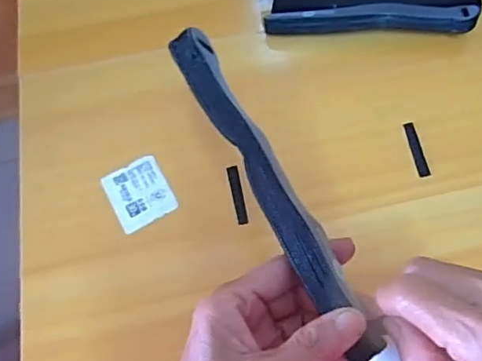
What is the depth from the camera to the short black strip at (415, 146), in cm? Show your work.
Edge pixels: (407, 122), (425, 177)
True size across the line of sight ~ 5.1 cm
Size in the image = sqrt((425 - 407)**2 + (177 - 122)**2) = 58 px
Focal length ~ 550 px
Depth = focal length * true size / size in the image = 550 * 5.1 / 58 = 48.4 cm
